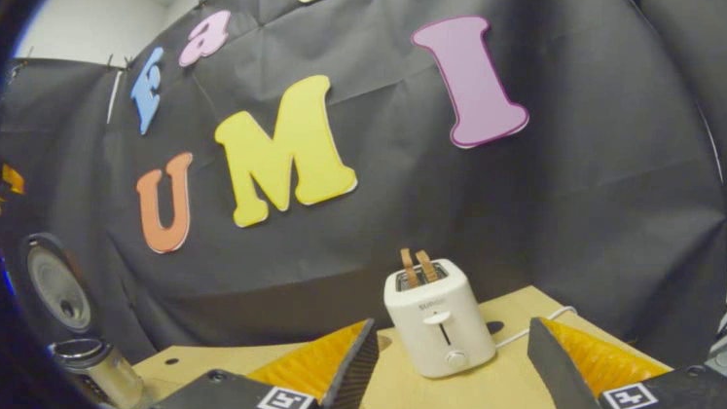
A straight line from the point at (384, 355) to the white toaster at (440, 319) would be 23cm long.
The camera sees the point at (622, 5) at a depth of 39cm.
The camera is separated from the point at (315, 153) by 68cm.
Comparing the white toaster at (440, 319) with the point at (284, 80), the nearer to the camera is the white toaster at (440, 319).
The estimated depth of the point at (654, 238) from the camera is 43cm.
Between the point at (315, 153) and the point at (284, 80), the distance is 25cm.
